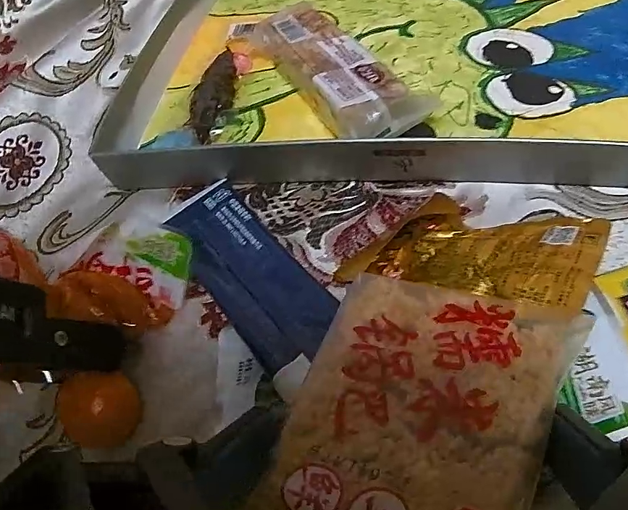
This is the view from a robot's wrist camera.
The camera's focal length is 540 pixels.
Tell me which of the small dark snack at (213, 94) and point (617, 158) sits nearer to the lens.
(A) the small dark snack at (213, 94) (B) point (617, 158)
B
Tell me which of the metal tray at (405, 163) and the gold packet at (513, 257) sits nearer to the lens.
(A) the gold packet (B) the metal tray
A
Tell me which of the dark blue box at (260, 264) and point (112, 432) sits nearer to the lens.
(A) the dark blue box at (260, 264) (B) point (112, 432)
B
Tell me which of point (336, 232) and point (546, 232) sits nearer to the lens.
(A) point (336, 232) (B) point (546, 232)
B
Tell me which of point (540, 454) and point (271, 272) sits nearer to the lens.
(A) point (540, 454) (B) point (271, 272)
A
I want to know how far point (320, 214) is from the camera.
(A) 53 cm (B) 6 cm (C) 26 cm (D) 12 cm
C
